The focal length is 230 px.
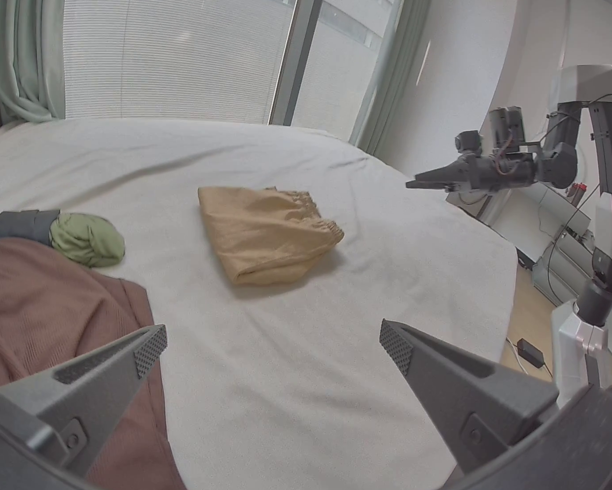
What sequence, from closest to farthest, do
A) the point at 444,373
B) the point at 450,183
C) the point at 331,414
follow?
the point at 444,373 → the point at 331,414 → the point at 450,183

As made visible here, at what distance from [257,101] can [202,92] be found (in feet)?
1.26

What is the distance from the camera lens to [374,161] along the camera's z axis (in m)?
1.28

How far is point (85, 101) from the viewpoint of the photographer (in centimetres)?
64.7

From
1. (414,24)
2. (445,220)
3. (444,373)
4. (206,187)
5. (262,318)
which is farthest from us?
(414,24)

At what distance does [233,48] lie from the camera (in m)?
0.96

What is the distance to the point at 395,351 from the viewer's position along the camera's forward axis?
86mm

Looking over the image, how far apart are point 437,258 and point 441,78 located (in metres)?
1.90

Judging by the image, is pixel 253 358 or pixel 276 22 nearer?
pixel 253 358

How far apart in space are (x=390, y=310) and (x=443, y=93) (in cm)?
208.5

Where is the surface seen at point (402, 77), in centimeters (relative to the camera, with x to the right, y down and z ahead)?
(88.3, -138.9, 160.4)

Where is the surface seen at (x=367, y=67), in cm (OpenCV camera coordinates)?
(55.0, -138.2, 150.0)

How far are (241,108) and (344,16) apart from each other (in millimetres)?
1001

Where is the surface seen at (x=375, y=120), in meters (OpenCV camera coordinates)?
(0.621, -1.028, 1.762)

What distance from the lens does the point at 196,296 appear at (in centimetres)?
29.8

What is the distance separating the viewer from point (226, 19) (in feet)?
2.73

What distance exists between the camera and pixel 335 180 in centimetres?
79.6

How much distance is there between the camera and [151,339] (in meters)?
0.08

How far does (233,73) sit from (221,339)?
1407 millimetres

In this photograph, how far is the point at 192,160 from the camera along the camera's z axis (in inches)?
23.11

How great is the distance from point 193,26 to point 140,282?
130.7 cm

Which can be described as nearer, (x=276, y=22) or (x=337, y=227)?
(x=337, y=227)
